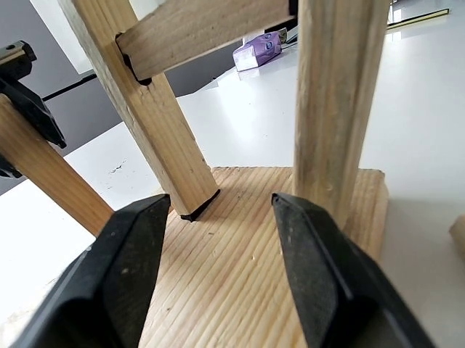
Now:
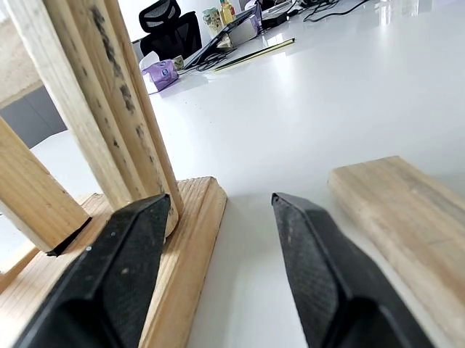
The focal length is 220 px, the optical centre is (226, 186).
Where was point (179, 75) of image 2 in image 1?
[282, 50]
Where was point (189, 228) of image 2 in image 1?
[364, 230]
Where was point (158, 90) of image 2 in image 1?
[258, 66]
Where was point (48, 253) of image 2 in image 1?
[183, 216]
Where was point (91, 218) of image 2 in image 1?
[219, 190]
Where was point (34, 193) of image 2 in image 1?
[182, 157]
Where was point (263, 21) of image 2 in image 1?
out of view
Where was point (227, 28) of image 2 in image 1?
out of view
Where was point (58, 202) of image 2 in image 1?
[198, 169]
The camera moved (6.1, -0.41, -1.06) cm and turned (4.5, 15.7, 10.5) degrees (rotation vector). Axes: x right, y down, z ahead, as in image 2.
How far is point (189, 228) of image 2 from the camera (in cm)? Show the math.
Match in image 1: (364, 230)
Lens distortion: small
With the camera's turn undone = (364, 230) rotated by (-4.5, -15.7, -10.5) degrees = (299, 224)
Shift in x = 299 - 189 = 110 px
Pixels from centre = 299 - 226 = 73 px
Depth = (focal length · move right - pixels from centre · move ahead) / shift = (220 · 6.1 - 73 · (-1.06)) / 110 = (1342 - (-77.38)) / 110 = 1419.38 / 110 = 12.9 cm
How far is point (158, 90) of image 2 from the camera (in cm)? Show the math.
Match in image 1: (258, 66)
Lens distortion: small
With the camera's turn undone = (258, 66) rotated by (-4.5, -15.7, -10.5) degrees = (177, 88)
Shift in x = 177 - 158 = 19 px
Pixels from centre = 177 - 226 = -49 px
Depth = (focal length · move right - pixels from centre · move ahead) / shift = (220 · 6.1 - (-49) · (-1.06)) / 19 = (1342 - 51.94) / 19 = 1290.06 / 19 = 67.9 cm
